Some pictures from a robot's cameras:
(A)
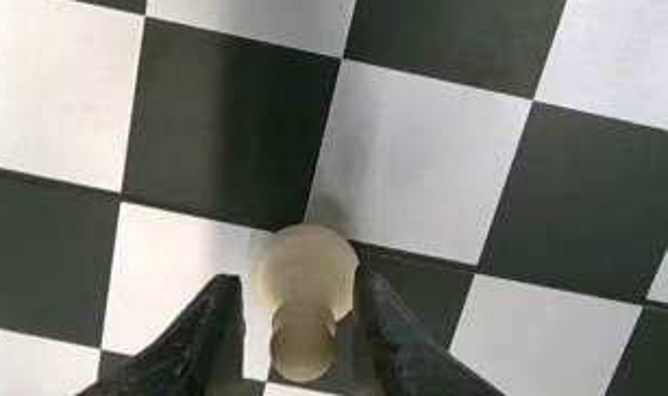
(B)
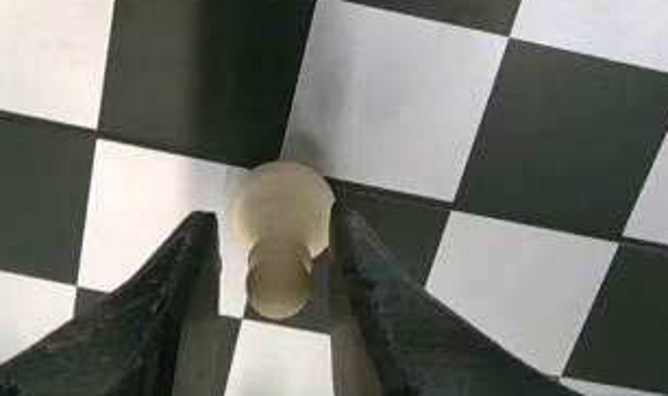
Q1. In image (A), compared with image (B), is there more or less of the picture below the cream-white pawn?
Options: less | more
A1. less

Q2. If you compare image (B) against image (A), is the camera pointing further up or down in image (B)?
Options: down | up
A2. down

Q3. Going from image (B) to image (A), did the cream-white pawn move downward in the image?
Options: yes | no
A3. yes

